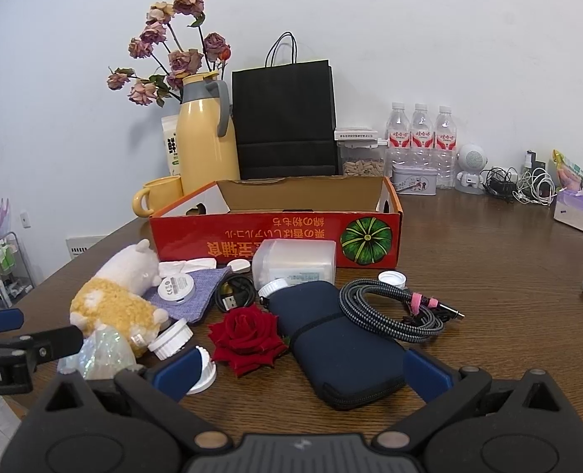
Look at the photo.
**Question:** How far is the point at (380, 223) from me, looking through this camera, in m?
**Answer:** 0.333 metres

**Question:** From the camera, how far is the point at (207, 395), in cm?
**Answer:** 19.8 centimetres

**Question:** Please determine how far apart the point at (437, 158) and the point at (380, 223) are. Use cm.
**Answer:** 51.1 centimetres

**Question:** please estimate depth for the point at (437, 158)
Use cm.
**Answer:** 71.9 centimetres

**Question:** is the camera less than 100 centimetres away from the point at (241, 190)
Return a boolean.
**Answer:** True

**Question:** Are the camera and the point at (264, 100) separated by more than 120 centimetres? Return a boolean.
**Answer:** False

